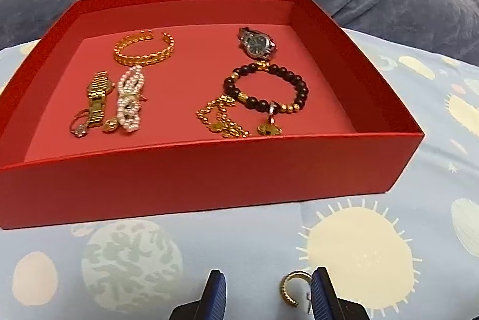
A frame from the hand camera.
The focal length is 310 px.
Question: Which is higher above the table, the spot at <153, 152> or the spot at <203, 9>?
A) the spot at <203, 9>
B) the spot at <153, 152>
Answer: B) the spot at <153, 152>

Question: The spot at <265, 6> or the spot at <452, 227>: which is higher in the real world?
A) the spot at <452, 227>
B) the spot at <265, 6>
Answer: B) the spot at <265, 6>

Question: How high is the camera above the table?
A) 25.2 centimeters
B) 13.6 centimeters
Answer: B) 13.6 centimeters

